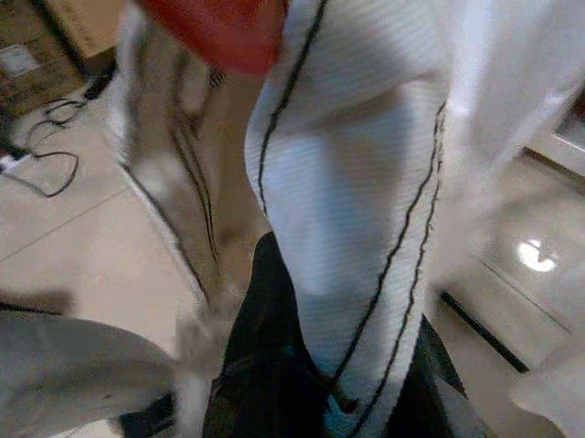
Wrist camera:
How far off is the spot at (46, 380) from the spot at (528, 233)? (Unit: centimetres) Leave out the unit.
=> 91.3
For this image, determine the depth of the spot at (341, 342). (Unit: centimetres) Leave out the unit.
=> 5.8
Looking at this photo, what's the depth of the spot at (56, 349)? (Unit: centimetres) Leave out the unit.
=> 30.0
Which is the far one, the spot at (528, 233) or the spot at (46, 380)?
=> spot at (528, 233)
